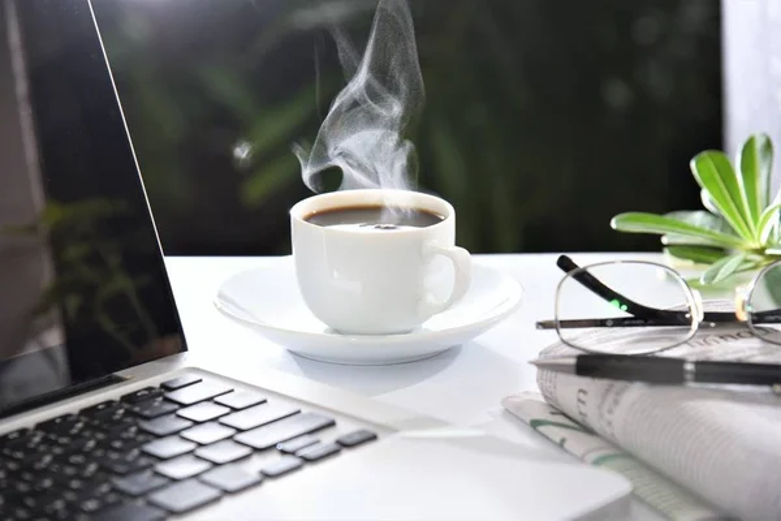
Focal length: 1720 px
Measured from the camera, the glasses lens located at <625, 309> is 28.6 inches away.
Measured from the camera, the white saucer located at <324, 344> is 28.4 inches away.
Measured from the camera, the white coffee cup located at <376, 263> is 28.9 inches away.
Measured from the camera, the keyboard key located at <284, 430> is 24.8 inches away.
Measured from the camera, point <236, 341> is 30.7 inches away.
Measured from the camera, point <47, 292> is 26.7 inches away.
